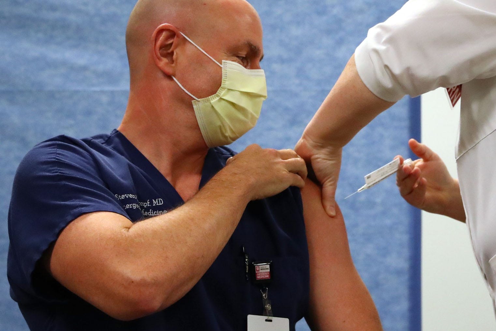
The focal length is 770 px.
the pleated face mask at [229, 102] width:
142mm
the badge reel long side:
96mm
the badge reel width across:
37mm
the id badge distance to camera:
1057mm
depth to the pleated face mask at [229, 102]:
1151mm
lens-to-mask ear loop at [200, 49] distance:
1145mm
